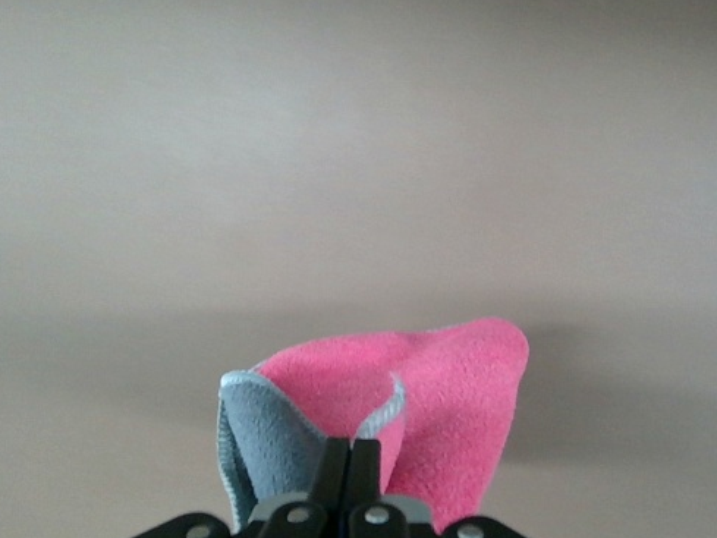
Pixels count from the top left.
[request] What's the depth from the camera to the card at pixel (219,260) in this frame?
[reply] This photo doesn't show any card.
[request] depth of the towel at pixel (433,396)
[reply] Around 209 millimeters.
